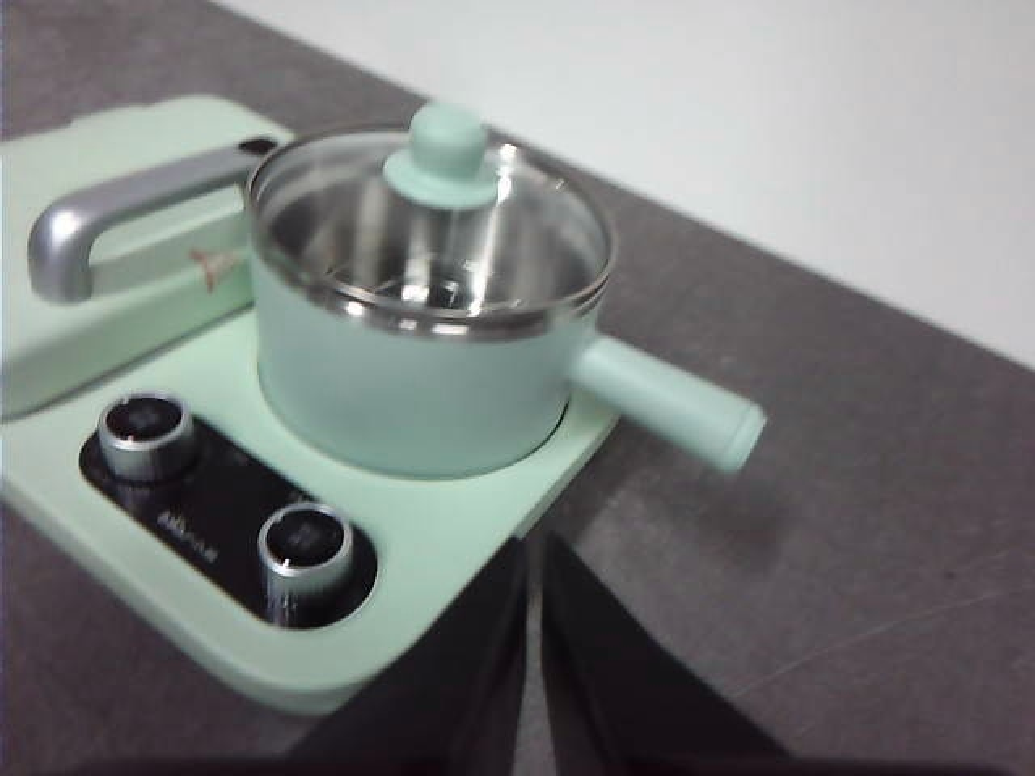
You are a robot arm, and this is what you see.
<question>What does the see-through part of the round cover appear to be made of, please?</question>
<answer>Clear glass or plastic</answer>
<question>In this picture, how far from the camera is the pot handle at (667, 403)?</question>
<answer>Roughly 0.298 m.</answer>
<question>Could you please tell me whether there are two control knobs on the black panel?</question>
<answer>Yes, there are two knobs on the black panel.</answer>
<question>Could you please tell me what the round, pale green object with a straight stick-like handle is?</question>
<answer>A cooking pot</answer>
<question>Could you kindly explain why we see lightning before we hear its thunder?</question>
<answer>Light travels much faster than sound, so it reaches us first.</answer>
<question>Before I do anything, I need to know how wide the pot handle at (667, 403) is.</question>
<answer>Roughly 0.028 m.</answer>
